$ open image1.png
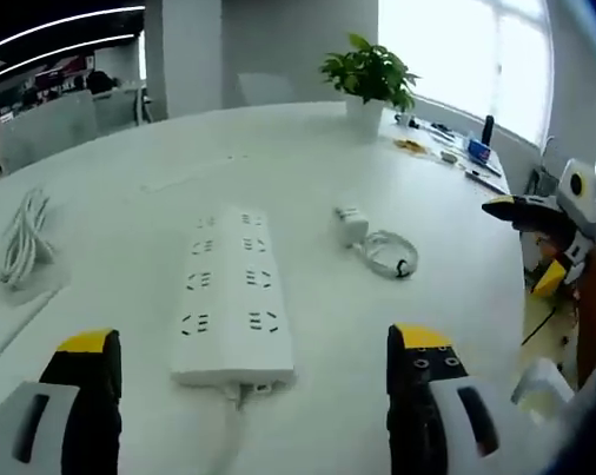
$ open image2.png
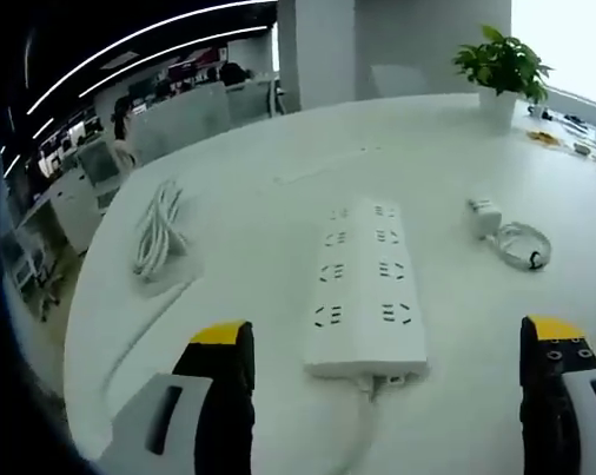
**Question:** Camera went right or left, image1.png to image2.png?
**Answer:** Left

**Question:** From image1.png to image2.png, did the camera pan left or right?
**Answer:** Left

